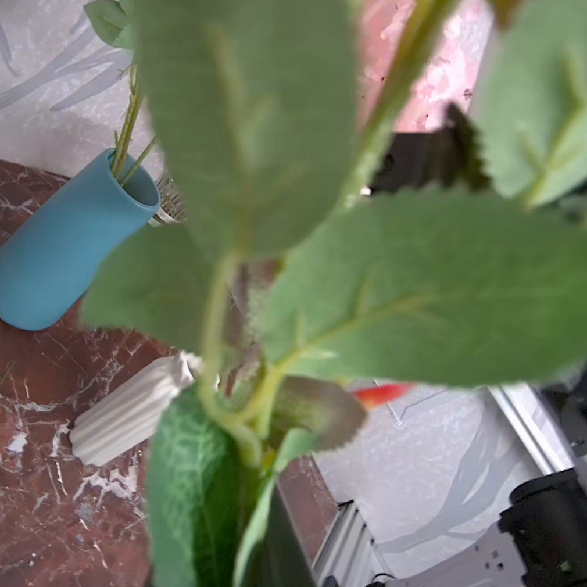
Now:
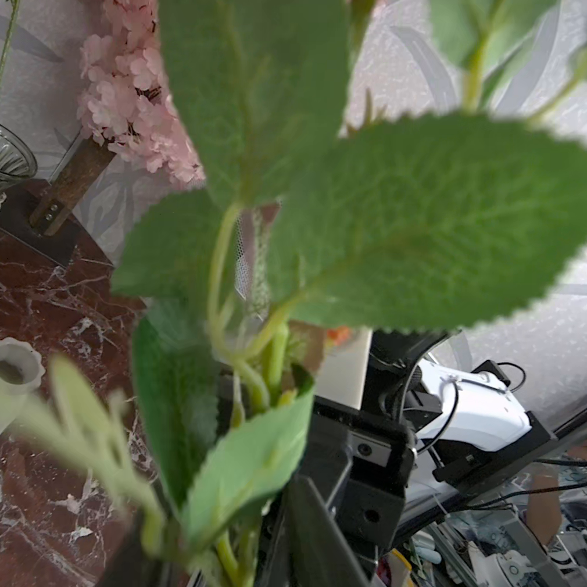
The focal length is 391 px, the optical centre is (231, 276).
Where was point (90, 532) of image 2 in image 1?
hidden
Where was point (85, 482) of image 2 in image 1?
hidden
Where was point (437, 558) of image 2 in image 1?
out of view
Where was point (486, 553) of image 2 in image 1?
out of view
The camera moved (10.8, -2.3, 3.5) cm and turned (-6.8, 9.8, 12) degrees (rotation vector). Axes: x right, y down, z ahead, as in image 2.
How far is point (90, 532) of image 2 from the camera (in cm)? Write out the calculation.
Same point in image 1: hidden, so can't triangulate
Depth by eye ≈ 47.8 cm
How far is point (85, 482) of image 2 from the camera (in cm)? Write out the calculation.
Same point in image 1: hidden, so can't triangulate
Depth by eye ≈ 51.3 cm
